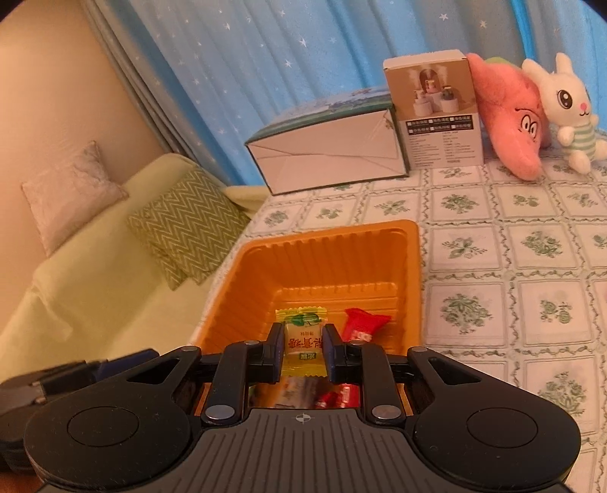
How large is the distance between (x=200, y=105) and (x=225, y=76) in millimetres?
210

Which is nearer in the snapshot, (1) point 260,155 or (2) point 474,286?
(2) point 474,286

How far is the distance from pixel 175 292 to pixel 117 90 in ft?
3.725

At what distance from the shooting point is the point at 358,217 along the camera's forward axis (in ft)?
1.356

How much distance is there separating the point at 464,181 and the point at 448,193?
0.138 ft

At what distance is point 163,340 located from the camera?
36.13 inches

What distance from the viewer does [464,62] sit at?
281 mm

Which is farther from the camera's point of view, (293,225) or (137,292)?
(137,292)

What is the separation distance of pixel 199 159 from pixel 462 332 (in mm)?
1364

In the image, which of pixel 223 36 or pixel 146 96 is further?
pixel 146 96

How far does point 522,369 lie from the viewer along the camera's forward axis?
0.179 metres

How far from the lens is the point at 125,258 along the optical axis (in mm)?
1040

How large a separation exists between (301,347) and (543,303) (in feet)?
0.823

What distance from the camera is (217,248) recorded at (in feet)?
3.665

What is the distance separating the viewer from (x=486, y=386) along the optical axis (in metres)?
0.059

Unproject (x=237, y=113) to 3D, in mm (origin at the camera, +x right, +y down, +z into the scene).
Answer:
(-261, -594, 1012)

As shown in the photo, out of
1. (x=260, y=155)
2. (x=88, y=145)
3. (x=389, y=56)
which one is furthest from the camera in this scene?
(x=88, y=145)

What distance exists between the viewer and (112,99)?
106.0 cm

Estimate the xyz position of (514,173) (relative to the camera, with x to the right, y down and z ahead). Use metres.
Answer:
(0.321, -0.133, 0.325)

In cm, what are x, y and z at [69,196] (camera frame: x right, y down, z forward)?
(-97.9, -27.3, 87.1)

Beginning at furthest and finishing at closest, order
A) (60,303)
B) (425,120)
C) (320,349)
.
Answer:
(60,303), (425,120), (320,349)

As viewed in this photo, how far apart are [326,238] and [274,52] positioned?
73.1 cm

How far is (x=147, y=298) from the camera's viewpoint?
1.136 meters
